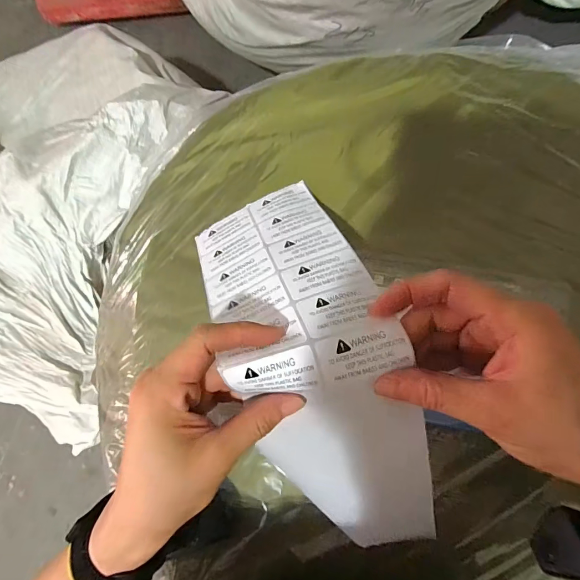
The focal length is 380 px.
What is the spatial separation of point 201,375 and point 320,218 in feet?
0.490

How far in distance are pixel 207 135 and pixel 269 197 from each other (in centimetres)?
9.2

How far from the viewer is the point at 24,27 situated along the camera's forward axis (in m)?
1.181

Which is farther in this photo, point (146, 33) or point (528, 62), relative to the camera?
point (146, 33)

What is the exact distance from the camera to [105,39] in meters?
0.607

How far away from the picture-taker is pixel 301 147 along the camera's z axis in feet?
1.109

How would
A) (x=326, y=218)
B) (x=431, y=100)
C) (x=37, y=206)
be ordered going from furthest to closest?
(x=37, y=206) → (x=431, y=100) → (x=326, y=218)

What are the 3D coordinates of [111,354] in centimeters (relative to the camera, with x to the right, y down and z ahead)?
(-16.2, 5.8, 33.3)

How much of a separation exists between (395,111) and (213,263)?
8.13 inches

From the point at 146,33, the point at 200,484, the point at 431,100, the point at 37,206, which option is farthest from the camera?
the point at 146,33

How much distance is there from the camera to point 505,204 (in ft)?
1.043

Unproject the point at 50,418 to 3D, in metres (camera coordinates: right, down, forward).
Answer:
(-0.416, 0.224, 0.630)

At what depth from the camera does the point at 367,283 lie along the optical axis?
0.233 meters

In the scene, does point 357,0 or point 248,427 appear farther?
point 357,0

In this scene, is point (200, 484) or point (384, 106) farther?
point (384, 106)

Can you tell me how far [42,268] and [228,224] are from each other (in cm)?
42.7

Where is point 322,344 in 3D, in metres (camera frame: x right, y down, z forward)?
(0.017, 0.030, 0.205)

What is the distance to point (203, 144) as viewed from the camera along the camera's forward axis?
1.138 feet

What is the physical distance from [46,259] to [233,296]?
46.9 centimetres

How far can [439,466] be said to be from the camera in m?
0.274

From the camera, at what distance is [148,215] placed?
0.347 metres

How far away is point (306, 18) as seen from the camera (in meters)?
0.629

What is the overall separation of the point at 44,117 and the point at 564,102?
75.5 centimetres
